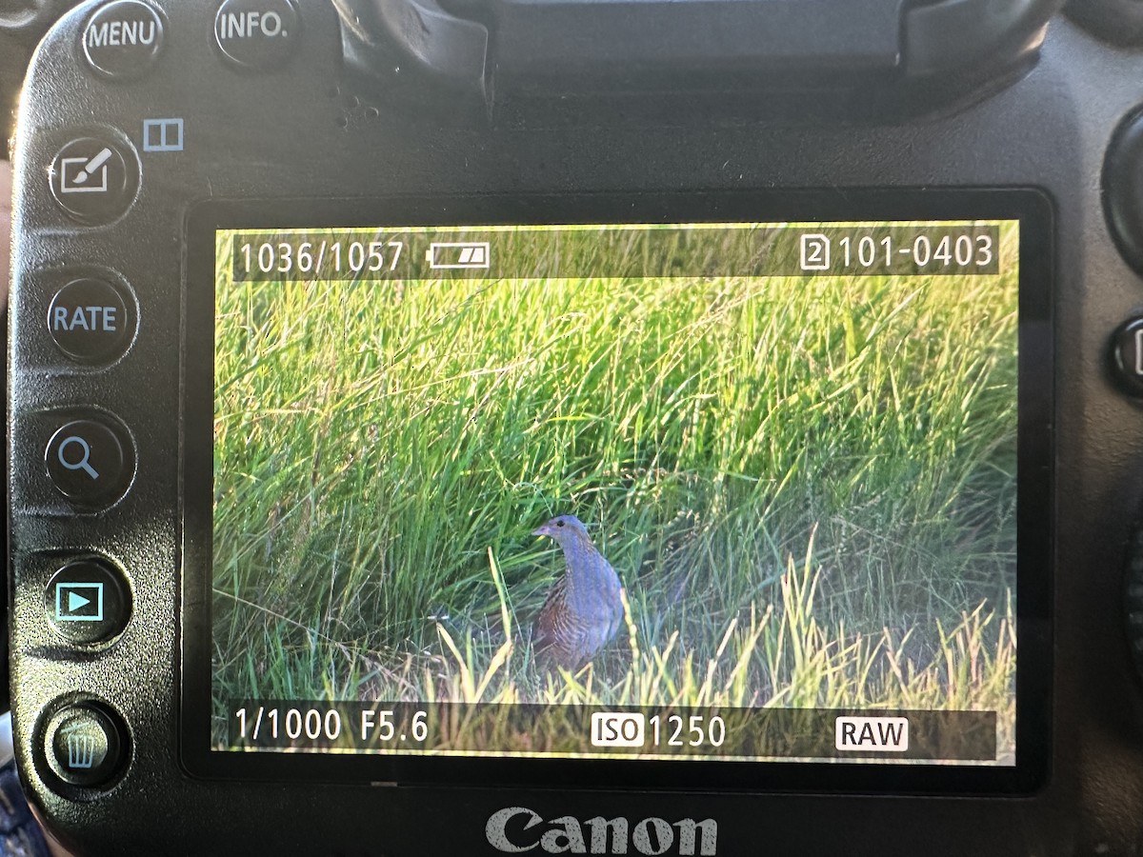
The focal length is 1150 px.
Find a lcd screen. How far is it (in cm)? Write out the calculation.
Position in the image: (616, 493)
Edges: (216, 493), (1016, 488)
Span in the image = √((1016 - 216)² + (493 - 488)²) = 800 px
Physical span ≈ 6.7 cm
Distance = focal length × physical span / span in the image = 1150 × 6.7 / 800 = 9.6 cm
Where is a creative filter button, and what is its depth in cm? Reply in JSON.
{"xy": [93, 179], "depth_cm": 10.0}
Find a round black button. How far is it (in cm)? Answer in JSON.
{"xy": [87, 601], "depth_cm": 9.9}
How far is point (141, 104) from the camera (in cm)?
9.9
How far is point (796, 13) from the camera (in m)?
0.093
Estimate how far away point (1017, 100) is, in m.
0.096
